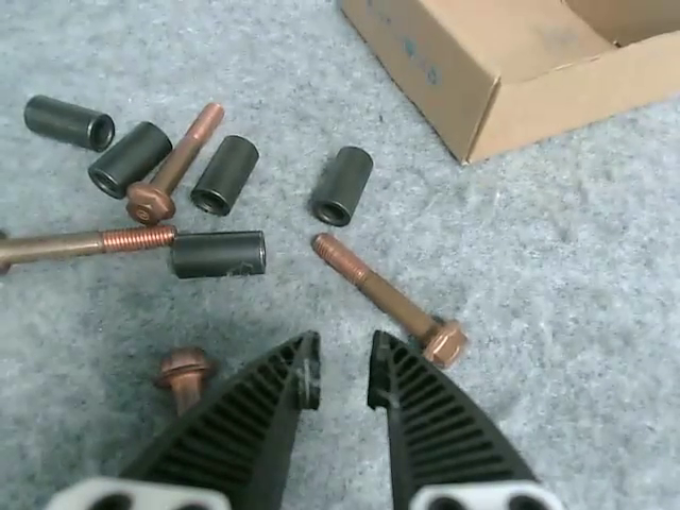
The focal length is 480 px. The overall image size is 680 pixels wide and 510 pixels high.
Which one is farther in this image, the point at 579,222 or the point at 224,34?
the point at 224,34

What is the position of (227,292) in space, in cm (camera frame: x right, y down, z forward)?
(-5.0, 1.5, 19.1)

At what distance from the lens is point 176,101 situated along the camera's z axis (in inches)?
9.71

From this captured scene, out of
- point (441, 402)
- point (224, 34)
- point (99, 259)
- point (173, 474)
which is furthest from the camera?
point (224, 34)

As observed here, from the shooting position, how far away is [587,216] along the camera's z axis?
0.750 ft

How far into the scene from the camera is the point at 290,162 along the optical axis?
232 millimetres

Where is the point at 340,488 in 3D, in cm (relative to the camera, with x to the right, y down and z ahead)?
(-0.4, 7.6, 15.7)

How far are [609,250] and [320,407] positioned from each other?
0.486 feet

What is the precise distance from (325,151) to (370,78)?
2.44 inches

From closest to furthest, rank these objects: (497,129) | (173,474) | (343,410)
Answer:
(173,474)
(343,410)
(497,129)

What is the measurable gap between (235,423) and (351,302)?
0.104 metres

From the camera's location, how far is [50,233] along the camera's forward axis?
0.655ft

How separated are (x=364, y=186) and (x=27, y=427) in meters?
0.156

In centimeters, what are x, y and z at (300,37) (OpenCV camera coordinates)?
(-3.1, -12.8, 28.3)

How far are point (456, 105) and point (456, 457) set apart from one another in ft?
0.582

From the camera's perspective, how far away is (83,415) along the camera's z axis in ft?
0.533

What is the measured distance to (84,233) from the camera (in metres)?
0.194

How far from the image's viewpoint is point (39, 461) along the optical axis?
0.154 metres

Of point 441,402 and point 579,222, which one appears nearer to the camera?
point 441,402

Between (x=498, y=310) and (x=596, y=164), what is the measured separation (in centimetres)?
10.9

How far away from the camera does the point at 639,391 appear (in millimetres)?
182

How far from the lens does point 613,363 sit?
0.617 feet

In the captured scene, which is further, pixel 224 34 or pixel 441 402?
pixel 224 34
